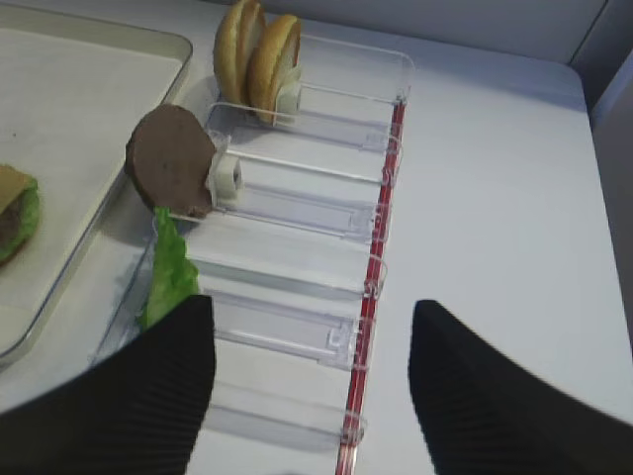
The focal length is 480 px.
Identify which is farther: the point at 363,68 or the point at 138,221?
the point at 363,68

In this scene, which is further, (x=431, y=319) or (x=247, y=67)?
(x=247, y=67)

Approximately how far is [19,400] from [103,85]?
0.315 meters

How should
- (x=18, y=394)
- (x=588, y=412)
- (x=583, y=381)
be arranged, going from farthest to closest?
(x=583, y=381) > (x=18, y=394) > (x=588, y=412)

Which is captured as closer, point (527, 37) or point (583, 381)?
point (583, 381)

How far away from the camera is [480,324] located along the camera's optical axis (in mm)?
376

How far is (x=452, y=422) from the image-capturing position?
0.092m

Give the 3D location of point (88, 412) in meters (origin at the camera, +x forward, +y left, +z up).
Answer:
(0.067, 0.032, -0.026)

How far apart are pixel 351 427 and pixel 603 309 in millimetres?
227

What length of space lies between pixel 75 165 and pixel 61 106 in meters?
0.085

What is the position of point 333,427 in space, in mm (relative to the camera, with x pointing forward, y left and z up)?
(326, -10, -138)

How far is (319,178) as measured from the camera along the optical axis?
0.450m

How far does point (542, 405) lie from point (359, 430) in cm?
27.6

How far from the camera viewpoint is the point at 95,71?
0.513m

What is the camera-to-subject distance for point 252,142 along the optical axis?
1.543 ft

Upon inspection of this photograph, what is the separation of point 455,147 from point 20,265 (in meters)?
0.396

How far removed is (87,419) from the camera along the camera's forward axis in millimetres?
65

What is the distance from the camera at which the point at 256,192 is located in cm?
43.5

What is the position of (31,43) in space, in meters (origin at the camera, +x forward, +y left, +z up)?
(0.534, 0.316, 0.197)

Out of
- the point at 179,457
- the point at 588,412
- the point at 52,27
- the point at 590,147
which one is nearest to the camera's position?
the point at 588,412

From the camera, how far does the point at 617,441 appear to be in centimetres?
6.1

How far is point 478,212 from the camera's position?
1.438 feet

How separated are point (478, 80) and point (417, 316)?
0.494 metres
